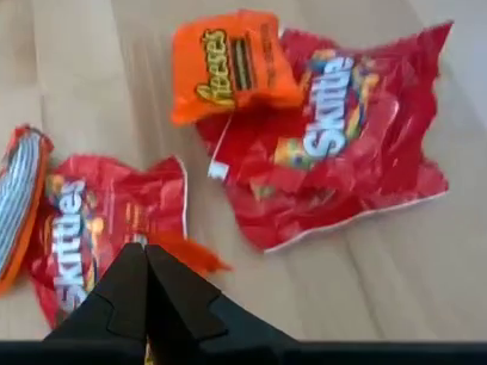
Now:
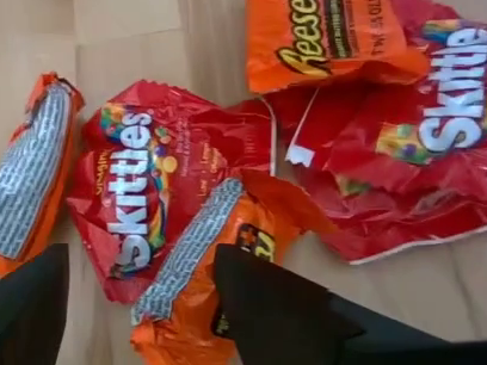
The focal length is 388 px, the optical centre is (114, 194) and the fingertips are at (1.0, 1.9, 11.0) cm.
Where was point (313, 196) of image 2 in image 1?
[232, 201]
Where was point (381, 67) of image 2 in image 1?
[269, 97]
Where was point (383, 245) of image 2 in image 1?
[289, 234]
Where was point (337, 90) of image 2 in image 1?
[245, 114]
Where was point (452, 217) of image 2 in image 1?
[337, 208]
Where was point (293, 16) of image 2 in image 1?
[208, 57]
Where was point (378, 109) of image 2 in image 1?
[275, 127]
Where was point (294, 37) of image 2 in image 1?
[209, 74]
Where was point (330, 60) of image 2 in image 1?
[234, 92]
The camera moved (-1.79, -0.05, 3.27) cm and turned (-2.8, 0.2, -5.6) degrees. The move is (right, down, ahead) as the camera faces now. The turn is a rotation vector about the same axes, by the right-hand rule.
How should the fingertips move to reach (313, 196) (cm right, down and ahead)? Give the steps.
Same point in image 1: (232, 201)
Lens distortion: small
Corrected for the turn = (232, 201) rotated by (2.8, -0.2, 5.6) degrees = (230, 193)
Parallax in x = 230 − 313 = -83 px
Pixels from centre = 230 − 114 = 116 px
Depth = (focal length × move right − pixels from centre × move ahead) ÷ parallax = (388 × (-1.79) − 116 × 3.27) ÷ (-83) = (-694.52 − 379.32) ÷ (-83) = -1073.84 ÷ (-83) = 12.9 cm
Right of the camera = (x − centre x) × depth ÷ focal length = (313 − 114) × 12.9 ÷ 388 = 6.6 cm
Down from the camera = (y − centre y) × depth ÷ focal length = (196 − 194) × 12.9 ÷ 388 = 0.1 cm
From the fingertips = (right, down, depth) − fingertips = (6.6, 0.1, 12.9) − (1.0, 1.9, 11.0) = (5.6, -1.8, 1.9) cm
Would the fingertips close on that exact spot? no
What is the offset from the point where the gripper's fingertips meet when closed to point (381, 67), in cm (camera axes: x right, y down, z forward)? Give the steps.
Same point in image 1: (269, 97)
Lens distortion: small
Corrected for the turn = (269, 97) rotated by (2.8, -0.2, 5.6) degrees = (279, 93)
Parallax in x = 279 − 381 = -102 px
Pixels from centre = 279 − 114 = 165 px
Depth = (focal length × move right − pixels from centre × move ahead) ÷ parallax = (388 × (-1.79) − 165 × 3.27) ÷ (-102) = (-694.52 − 539.55) ÷ (-102) = -1234.07 ÷ (-102) = 12.1 cm
Right of the camera = (x − centre x) × depth ÷ focal length = (381 − 114) × 12.1 ÷ 388 = 8.3 cm
Down from the camera = (y − centre y) × depth ÷ focal length = (67 − 194) × 12.1 ÷ 388 = -4.0 cm
From the fingertips = (right, down, depth) − fingertips = (8.3, -4.0, 12.1) − (1.0, 1.9, 11.0) = (7.3, -5.9, 1.1) cm
Would the fingertips close on that exact spot? no
